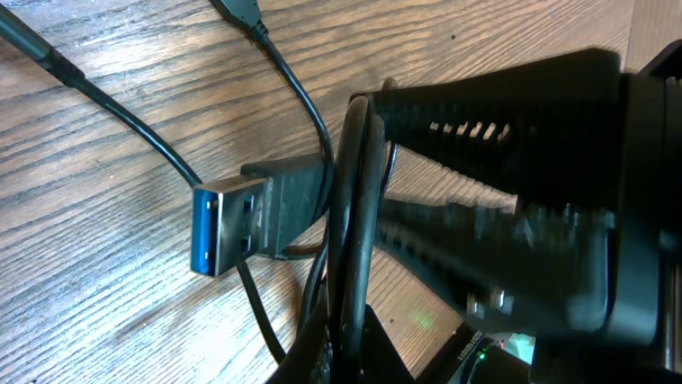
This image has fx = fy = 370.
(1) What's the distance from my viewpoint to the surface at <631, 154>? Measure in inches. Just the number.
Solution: 3.4
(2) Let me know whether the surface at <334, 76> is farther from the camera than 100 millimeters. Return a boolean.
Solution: true
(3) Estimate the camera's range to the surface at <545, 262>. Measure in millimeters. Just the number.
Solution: 80
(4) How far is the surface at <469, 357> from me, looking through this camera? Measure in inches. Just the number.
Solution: 14.9
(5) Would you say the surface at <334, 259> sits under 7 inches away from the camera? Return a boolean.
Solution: true
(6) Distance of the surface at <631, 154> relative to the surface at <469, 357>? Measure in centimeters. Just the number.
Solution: 35.0
